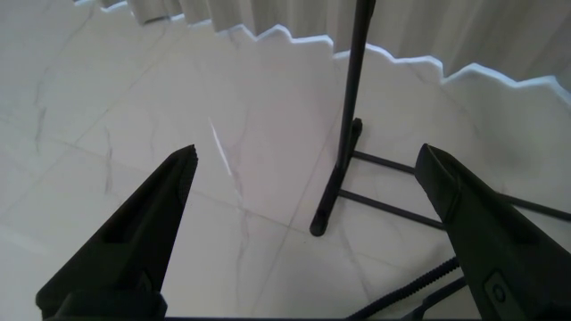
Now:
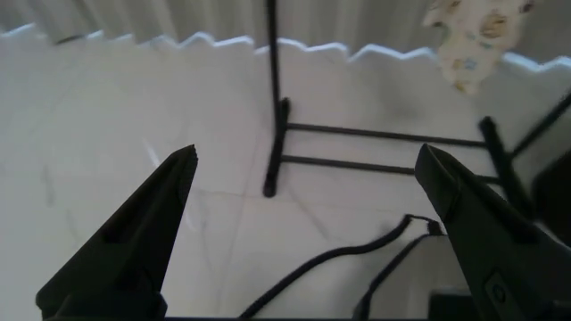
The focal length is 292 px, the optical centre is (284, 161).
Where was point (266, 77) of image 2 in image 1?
[341, 88]
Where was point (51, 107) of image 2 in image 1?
[126, 89]
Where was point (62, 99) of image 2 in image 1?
[136, 82]
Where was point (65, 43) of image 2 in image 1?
[151, 23]
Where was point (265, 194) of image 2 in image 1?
[312, 231]
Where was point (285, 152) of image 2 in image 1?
[344, 186]
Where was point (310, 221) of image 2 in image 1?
[356, 276]
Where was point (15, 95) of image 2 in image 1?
[100, 73]
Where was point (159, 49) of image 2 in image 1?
[235, 40]
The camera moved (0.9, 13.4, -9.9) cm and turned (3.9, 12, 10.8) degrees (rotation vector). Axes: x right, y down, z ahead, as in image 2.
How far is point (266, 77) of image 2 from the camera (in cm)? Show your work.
Match in image 1: (341, 88)
Lens distortion: small
Corrected for the turn = (341, 88) rotated by (-3.9, -12, -10.8) degrees = (267, 106)
Shift in y = 106 - 77 = 29 px
Pixels from centre = 106 - 161 = -55 px
Depth = (focal length * move down - pixels from centre * move ahead) / shift = (292 * 13.4 - (-55) * (-9.9)) / 29 = (3912.8 - 544.5) / 29 = 3368.3 / 29 = 116.1 cm
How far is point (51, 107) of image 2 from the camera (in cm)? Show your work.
Match in image 1: (126, 89)
Lens distortion: small
Corrected for the turn = (126, 89) rotated by (-3.9, -12, -10.8) degrees = (27, 142)
Shift in y = 142 - 107 = 35 px
Pixels from centre = 142 - 161 = -19 px
Depth = (focal length * move down - pixels from centre * move ahead) / shift = (292 * 13.4 - (-19) * (-9.9)) / 35 = (3912.8 - 188.1) / 35 = 3724.7 / 35 = 106.4 cm
